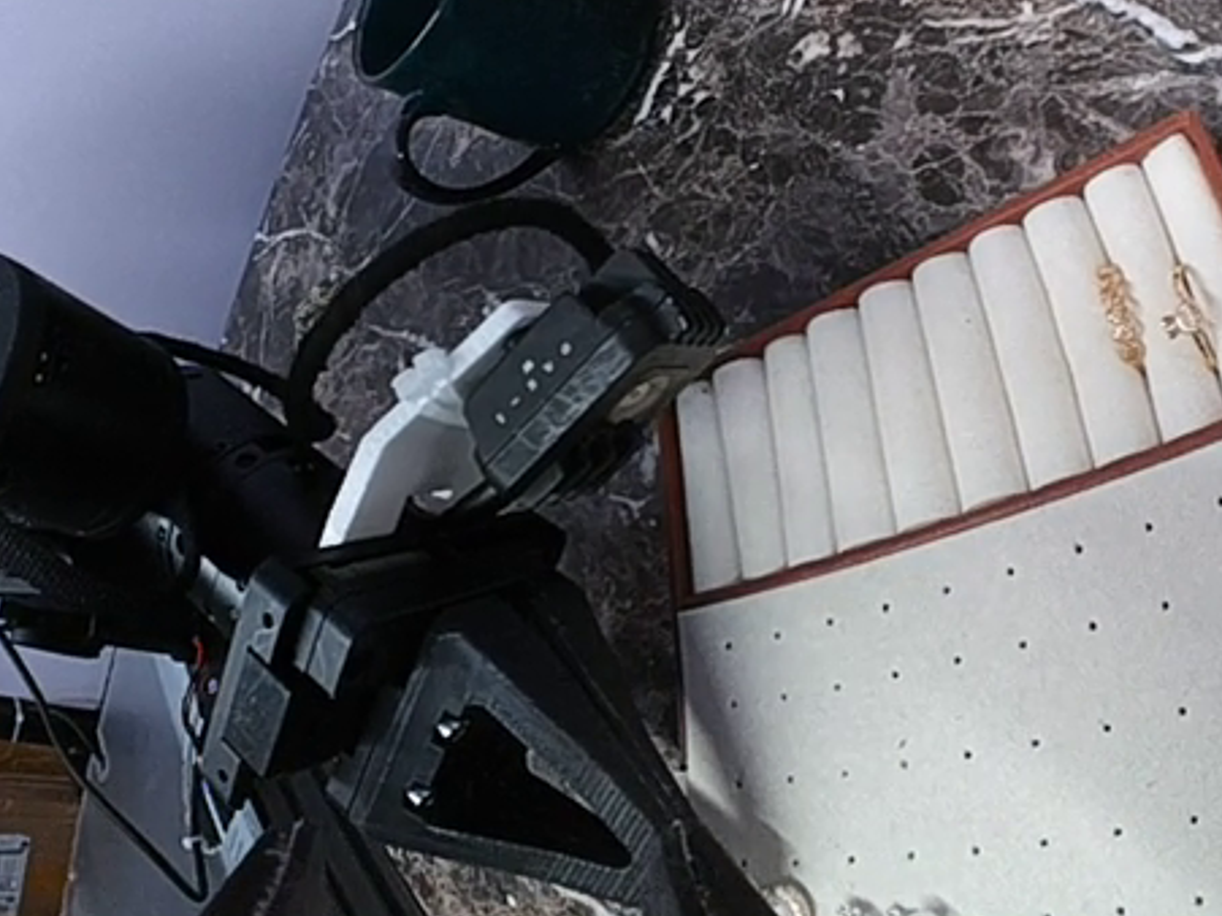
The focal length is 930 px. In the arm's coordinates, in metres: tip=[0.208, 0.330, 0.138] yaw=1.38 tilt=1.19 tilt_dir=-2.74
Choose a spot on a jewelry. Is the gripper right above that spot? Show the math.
Jewelry: pixel (1190, 318)
Where the gripper would land: (944, 805)
Offset right in the picture ~ 0.068 m
Offset up in the picture ~ 0.075 m
Picture right, in the arm's axes = (cos(yaw), sin(yaw)) = (cos(1.38), sin(1.38)) = (0.190, 0.982)
Picture up, in the arm's axes = (-sin(yaw), cos(yaw)) = (-0.982, 0.190)
Move = offset right * picture right + offset up * picture up = 0.068 * (0.190, 0.982) + 0.075 * (-0.982, 0.190) = (-0.061, 0.081) m
Goal = tip + move = (0.208, 0.330) + (-0.061, 0.081) = (0.147, 0.411) m
Length of the move = sqrt((-0.061)**2 + 0.081**2) = 0.101 m
Lined up (within 0.02 m)? 0.101 >= 0.02, so no
